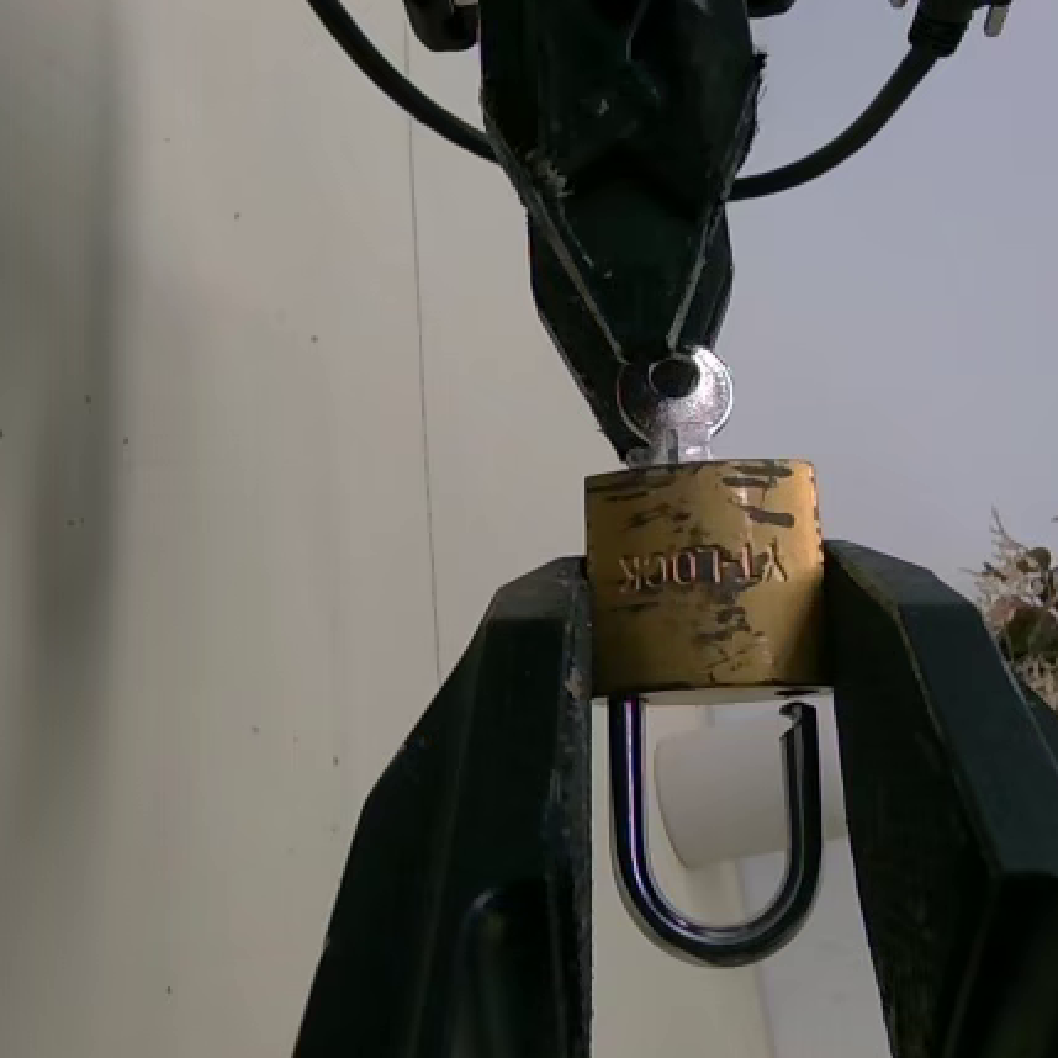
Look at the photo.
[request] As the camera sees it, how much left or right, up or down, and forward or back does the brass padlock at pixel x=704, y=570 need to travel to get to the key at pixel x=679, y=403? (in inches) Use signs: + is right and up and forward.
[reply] [-0.1, 0.7, 0.5]
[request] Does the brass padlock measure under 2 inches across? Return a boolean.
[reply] true
